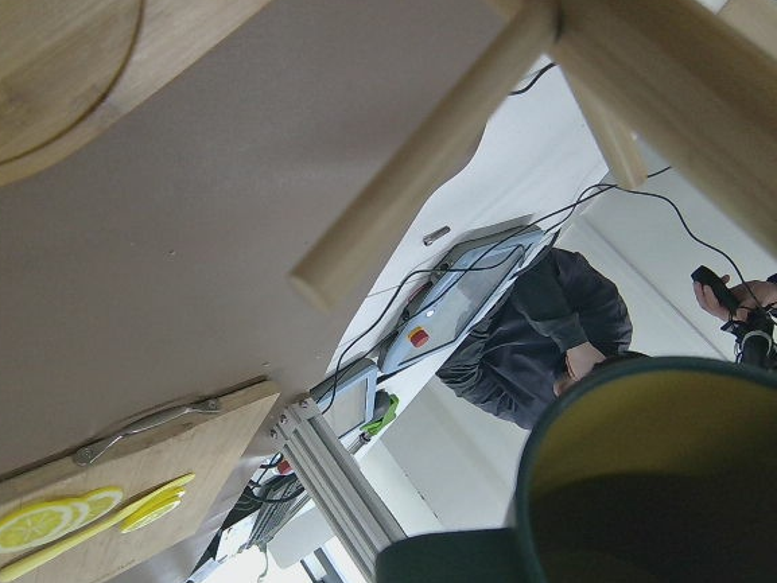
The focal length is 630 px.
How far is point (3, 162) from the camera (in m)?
0.219
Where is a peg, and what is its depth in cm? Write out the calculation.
Location: (422, 168)
Edges: (411, 133), (455, 171)
Size in the image = √((455 − 411)² + (171 − 133)²) = 58 px
Real size ≈ 1.1 cm
Depth = focal length × real size / size in the image = 630 × 1.1 / 58 = 11.9 cm
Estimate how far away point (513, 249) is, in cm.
95.4
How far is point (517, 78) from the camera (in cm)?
12.1
